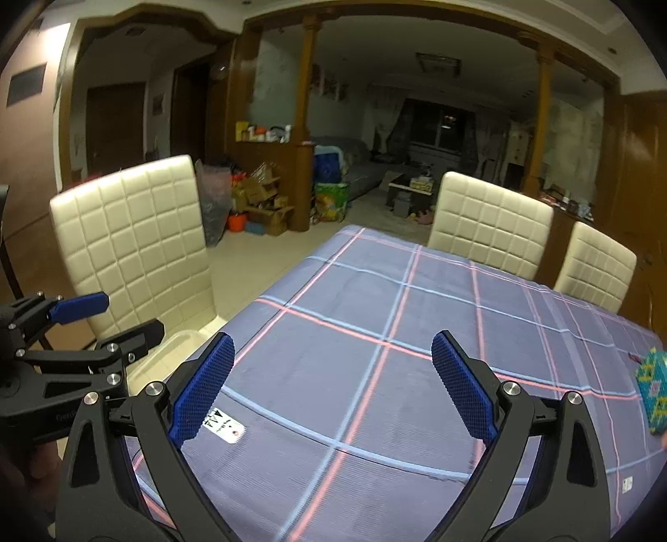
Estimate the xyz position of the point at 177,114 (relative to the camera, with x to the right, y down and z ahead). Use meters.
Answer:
(-2.051, -2.020, 2.483)

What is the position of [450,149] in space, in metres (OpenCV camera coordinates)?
(2.628, -2.625, 4.875)

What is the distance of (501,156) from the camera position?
3.91m

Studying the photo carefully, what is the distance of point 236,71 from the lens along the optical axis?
1.92 metres

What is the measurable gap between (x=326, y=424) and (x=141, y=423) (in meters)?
0.22

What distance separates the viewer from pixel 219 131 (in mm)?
2230

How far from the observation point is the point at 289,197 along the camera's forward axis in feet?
7.70

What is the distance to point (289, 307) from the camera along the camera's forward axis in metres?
0.39

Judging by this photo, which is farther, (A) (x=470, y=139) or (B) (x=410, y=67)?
(A) (x=470, y=139)

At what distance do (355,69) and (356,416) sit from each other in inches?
216.24

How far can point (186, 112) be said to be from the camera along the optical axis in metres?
2.56

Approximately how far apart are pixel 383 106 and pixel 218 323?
5.81 meters

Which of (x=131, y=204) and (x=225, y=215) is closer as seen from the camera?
(x=131, y=204)

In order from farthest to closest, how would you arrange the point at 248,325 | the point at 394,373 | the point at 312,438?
the point at 248,325
the point at 394,373
the point at 312,438

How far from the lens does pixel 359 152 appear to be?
16.119 feet

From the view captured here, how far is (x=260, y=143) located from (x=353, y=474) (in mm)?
2571

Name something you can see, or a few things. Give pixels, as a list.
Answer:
- teal patterned box (652, 395)
- smaller white scrap (628, 484)

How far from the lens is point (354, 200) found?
361.4cm
